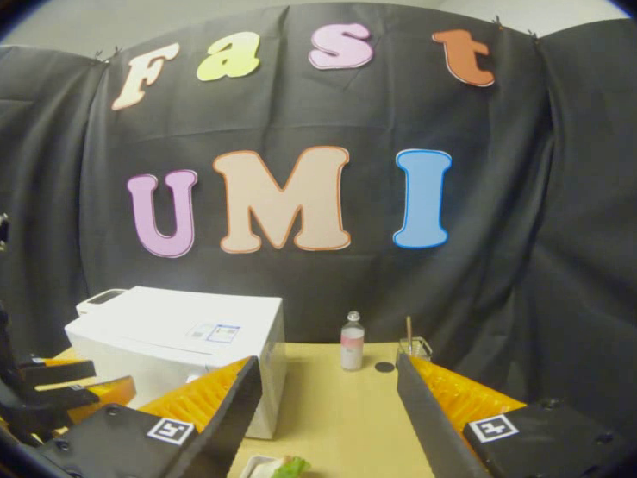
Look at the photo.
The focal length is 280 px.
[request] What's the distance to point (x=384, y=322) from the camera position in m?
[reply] Around 0.788 m
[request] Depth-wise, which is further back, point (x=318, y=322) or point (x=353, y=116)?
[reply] Point (x=318, y=322)
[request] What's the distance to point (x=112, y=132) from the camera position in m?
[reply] Around 0.770 m
